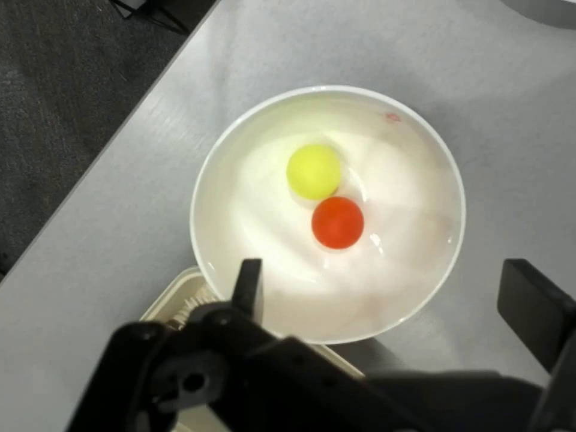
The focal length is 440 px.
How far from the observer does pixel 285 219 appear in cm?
34.6

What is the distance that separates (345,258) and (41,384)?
1.069 feet

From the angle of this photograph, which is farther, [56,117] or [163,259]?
[56,117]

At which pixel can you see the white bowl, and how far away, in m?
[407, 198], 0.321 m

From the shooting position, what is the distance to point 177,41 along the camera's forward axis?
3.459 ft

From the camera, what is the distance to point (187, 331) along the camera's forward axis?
0.387 feet

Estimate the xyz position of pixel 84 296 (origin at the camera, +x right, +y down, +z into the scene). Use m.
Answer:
(-0.181, 0.072, 0.396)

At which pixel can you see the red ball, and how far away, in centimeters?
(338, 223), 31.7 centimeters

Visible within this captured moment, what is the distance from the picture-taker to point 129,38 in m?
1.052

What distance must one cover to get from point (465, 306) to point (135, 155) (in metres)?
0.304

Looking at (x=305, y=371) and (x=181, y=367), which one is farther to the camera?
(x=181, y=367)

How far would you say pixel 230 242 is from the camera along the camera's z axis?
325mm

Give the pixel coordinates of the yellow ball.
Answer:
[314,171]

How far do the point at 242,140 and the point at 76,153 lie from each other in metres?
1.020

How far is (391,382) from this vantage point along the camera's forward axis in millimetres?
95

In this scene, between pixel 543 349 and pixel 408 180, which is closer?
pixel 543 349

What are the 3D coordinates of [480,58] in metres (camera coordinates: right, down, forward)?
(0.138, -0.113, 0.314)

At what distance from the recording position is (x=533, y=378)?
15.77 inches

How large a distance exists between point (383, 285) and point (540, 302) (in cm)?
20.1

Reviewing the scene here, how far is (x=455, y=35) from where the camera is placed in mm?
310
